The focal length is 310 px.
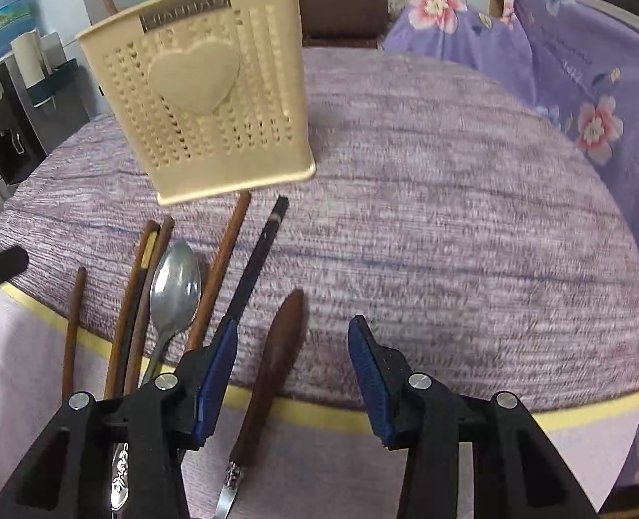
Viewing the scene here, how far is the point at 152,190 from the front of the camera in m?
0.239

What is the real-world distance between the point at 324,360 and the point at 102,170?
32.1cm

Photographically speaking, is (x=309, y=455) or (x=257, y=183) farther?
(x=257, y=183)

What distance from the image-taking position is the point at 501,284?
0.161m

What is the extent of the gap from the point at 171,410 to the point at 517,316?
0.173 metres

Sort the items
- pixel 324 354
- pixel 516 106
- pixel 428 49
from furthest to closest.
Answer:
pixel 428 49 → pixel 516 106 → pixel 324 354

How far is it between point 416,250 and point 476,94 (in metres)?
0.290

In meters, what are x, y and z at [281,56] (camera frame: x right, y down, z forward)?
(-0.020, -0.119, 0.150)

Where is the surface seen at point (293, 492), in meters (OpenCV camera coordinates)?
(-0.009, 0.102, 0.105)

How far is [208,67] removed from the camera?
0.145 m

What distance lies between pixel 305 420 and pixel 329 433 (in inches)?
0.51

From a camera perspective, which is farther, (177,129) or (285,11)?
(177,129)

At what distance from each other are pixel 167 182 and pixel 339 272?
0.490 ft

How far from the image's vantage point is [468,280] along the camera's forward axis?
0.165 metres

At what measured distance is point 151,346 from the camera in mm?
151

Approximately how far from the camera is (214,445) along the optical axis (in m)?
0.118

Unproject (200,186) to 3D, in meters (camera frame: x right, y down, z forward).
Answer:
(-0.092, -0.056, 0.220)

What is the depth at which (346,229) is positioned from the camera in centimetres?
19.6

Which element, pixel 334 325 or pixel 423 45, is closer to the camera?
pixel 334 325

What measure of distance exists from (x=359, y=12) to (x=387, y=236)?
0.592m

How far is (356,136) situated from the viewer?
0.867 ft

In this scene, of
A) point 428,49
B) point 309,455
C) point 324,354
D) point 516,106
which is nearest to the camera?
point 309,455

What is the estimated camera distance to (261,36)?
0.137 meters
